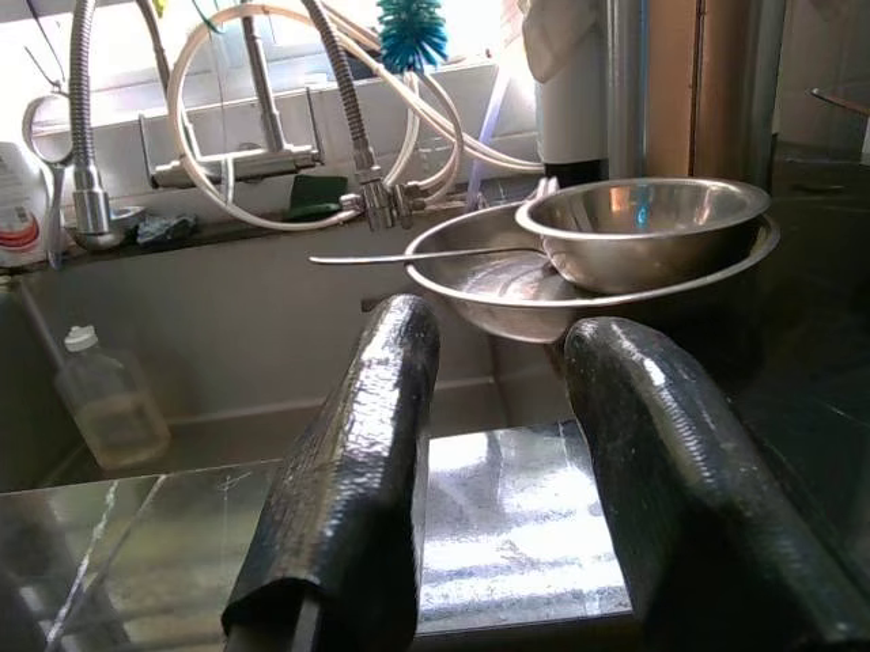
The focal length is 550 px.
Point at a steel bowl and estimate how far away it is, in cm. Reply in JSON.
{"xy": [654, 241], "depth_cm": 24.0}
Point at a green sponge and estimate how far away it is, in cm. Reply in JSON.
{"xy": [316, 196], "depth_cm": 62.3}
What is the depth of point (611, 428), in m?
0.078
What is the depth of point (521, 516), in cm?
15.8
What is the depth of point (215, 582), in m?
0.156
